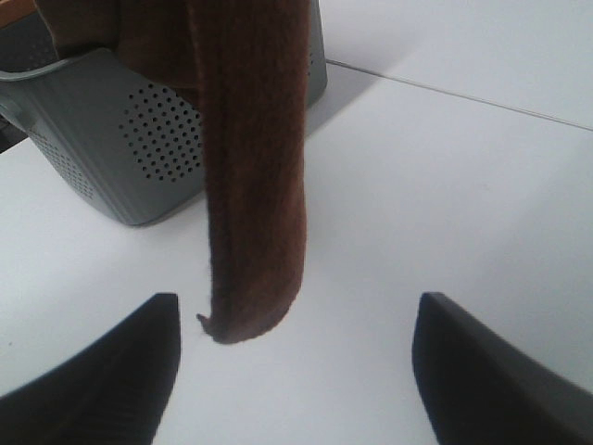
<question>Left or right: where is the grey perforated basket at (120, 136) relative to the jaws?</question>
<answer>left</answer>
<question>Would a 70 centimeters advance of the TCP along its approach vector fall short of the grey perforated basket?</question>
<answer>nope</answer>
